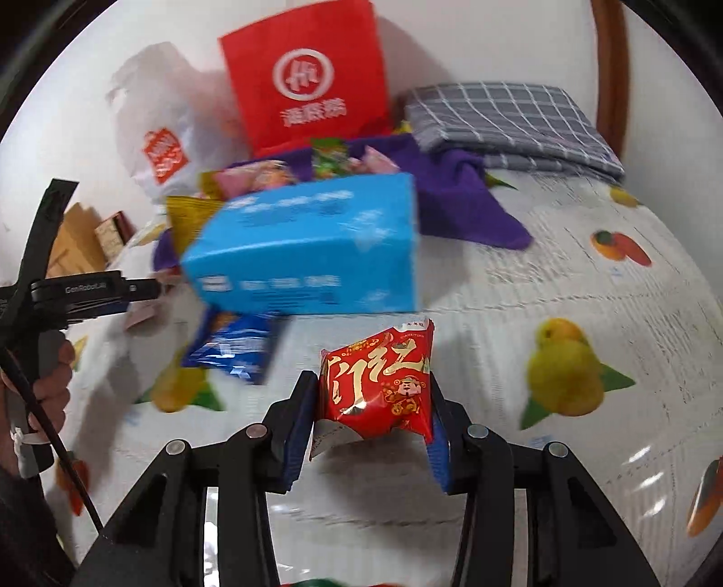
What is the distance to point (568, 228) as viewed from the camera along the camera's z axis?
0.21m

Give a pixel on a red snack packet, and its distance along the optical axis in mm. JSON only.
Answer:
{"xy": [377, 384], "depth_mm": 94}

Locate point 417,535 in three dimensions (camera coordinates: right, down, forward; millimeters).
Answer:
(21, 96, 86)

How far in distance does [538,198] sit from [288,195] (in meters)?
0.26

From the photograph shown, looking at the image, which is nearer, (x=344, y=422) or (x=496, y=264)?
(x=344, y=422)

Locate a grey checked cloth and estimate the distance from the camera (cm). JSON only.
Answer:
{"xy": [506, 120], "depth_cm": 30.7}

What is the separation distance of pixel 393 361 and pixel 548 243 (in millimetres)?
188

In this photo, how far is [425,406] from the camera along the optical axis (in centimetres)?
9.0

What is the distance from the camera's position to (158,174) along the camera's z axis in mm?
349

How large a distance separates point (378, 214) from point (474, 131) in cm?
24.3

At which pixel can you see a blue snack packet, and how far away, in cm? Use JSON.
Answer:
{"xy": [235, 346], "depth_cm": 15.3}

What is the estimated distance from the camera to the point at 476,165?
23.5 centimetres

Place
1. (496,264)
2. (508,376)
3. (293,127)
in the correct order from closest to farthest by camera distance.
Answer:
(508,376)
(496,264)
(293,127)

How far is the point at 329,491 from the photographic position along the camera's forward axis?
104 mm

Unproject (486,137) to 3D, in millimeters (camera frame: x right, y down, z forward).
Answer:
(142, -200, 262)

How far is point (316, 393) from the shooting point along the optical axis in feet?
0.35

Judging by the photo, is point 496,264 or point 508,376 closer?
point 508,376

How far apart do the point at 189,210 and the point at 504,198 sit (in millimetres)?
301

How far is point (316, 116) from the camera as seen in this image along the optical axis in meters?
0.33

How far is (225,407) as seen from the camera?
14.1 centimetres
